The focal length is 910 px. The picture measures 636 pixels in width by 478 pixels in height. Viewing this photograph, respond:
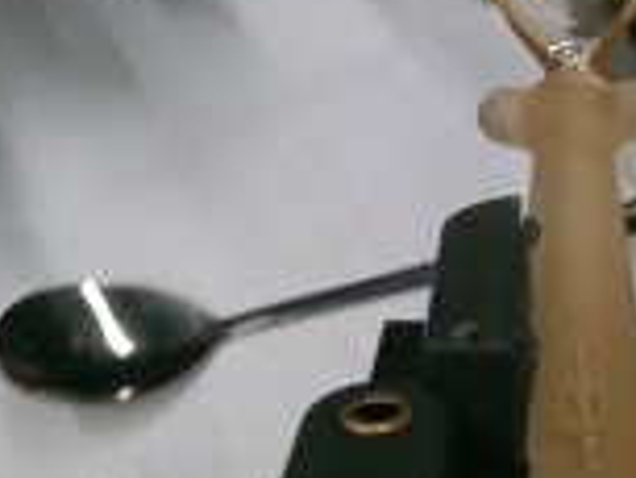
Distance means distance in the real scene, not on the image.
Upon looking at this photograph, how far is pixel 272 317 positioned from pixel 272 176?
48 mm

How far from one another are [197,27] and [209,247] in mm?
92

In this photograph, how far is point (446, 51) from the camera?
28.5 cm

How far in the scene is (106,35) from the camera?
32.3cm

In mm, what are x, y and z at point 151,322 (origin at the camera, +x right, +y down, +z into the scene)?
(-40, 20, 239)

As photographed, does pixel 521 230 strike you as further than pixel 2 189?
No

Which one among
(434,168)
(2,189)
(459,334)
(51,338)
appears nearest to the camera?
(459,334)

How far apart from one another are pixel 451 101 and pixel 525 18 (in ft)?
0.44

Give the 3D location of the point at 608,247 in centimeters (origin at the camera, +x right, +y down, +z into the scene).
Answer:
(3.1, 0.1, 9.3)

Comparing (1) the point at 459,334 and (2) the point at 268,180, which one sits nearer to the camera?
(1) the point at 459,334

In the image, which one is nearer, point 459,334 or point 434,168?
point 459,334

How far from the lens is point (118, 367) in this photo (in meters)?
0.23

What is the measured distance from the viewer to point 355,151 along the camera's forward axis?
0.27 meters

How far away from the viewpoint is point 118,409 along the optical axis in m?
0.24

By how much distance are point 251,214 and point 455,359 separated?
0.644ft

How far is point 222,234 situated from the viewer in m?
0.26

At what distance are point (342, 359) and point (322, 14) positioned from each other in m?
0.13

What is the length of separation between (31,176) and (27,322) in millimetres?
70

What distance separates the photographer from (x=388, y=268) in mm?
243

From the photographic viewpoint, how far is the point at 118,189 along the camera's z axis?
281 mm

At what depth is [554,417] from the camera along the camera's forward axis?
0.268ft

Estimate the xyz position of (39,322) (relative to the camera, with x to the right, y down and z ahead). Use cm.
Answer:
(-6.5, 2.0, 23.5)

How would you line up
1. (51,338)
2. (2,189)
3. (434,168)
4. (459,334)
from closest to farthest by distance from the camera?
(459,334) → (51,338) → (434,168) → (2,189)
